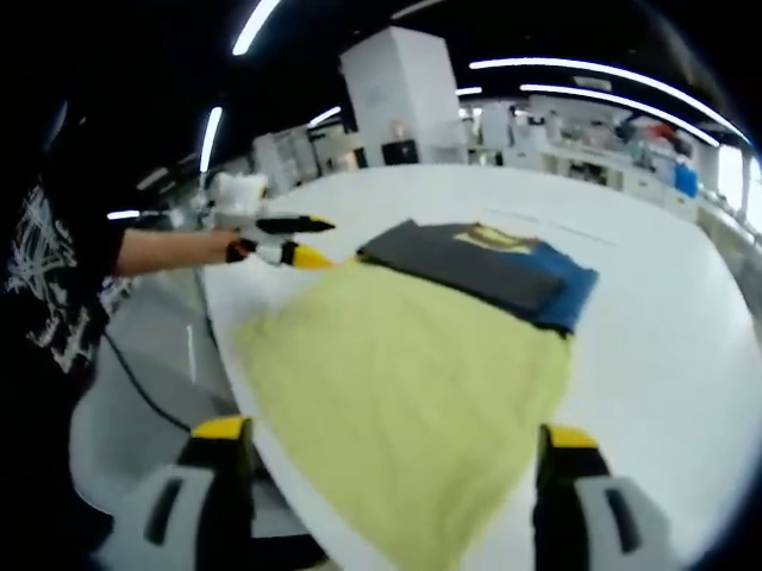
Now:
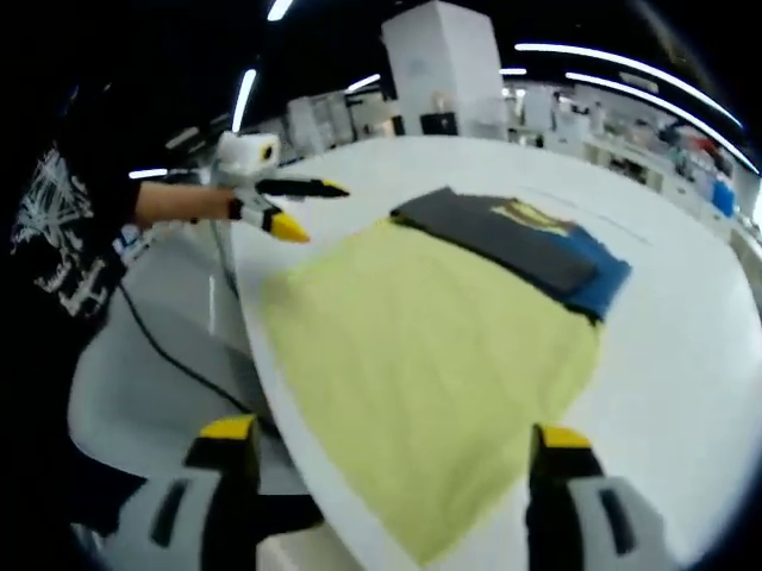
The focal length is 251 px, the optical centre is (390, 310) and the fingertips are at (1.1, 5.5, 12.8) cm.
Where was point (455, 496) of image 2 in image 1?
[447, 520]
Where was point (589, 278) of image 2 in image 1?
[556, 293]
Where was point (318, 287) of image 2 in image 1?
[294, 331]
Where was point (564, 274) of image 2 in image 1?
[529, 292]
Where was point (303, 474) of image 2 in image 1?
[296, 510]
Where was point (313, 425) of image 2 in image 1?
[301, 465]
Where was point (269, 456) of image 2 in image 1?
[263, 499]
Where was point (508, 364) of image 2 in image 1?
[482, 390]
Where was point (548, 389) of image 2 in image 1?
[524, 408]
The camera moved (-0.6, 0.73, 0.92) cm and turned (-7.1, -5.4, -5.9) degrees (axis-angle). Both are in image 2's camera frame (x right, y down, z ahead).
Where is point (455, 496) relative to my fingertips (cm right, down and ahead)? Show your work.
In image 1: (447, 520)
Lens distortion: too large to triangulate
Depth ≈ 11.8 cm
Right of the camera ≈ 3.9 cm
Down from the camera ≈ 11.3 cm
From the fingertips = (right, down, depth) - fingertips = (3.9, 11.3, 11.8) - (1.1, 5.5, 12.8) = (2.8, 5.8, -1.0) cm
Between the fingers? no
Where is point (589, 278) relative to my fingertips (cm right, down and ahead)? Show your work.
In image 1: (556, 293)
Lens distortion: too large to triangulate
Depth ≈ 21.1 cm
Right of the camera ≈ 21.9 cm
Down from the camera ≈ -3.5 cm
From the fingertips = (right, down, depth) - fingertips = (21.9, -3.5, 21.1) - (1.1, 5.5, 12.8) = (20.8, -9.0, 8.3) cm
Between the fingers? no
